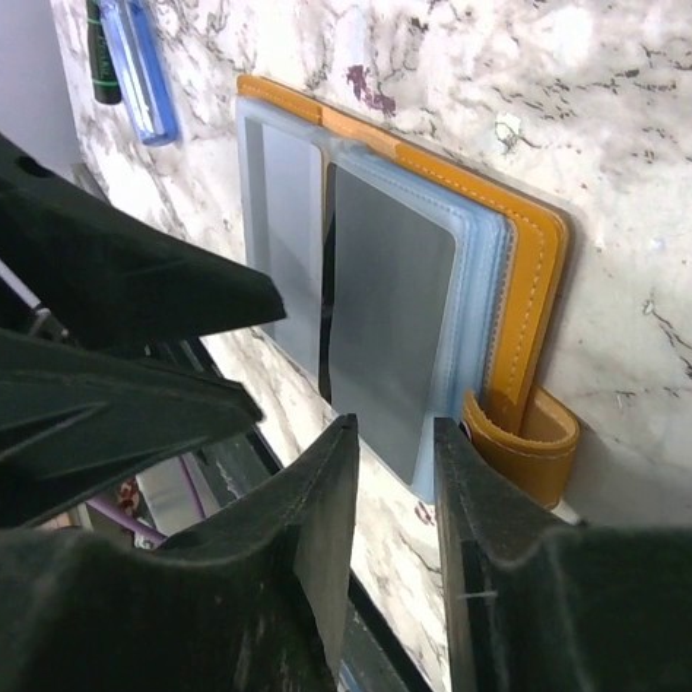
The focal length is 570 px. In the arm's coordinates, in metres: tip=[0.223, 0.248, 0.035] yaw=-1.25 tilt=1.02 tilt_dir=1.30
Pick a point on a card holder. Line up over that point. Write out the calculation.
Card holder: at (524, 431)
Going straight down, the gripper lands at: (435, 415)
Gap right in the image ≈ 0.025 m
Gap up in the image ≈ 0.003 m
Image right, in the arm's axes = (cos(yaw), sin(yaw)) = (cos(-1.25), sin(-1.25)) = (0.315, -0.949)
Image up, in the arm's axes = (-sin(yaw), cos(yaw)) = (0.949, 0.315)
Move = gap right × image right + gap up × image up = 0.025 × (0.315, -0.949) + 0.003 × (0.949, 0.315) = (0.011, -0.023) m
Target = tip + move = (0.223, 0.248) + (0.011, -0.023) = (0.234, 0.225) m
Length of the move = √(0.011² + (-0.023)²) = 0.025 m
Lined up to begin with (within 0.02 m)? 0.025 ≥ 0.02, so no
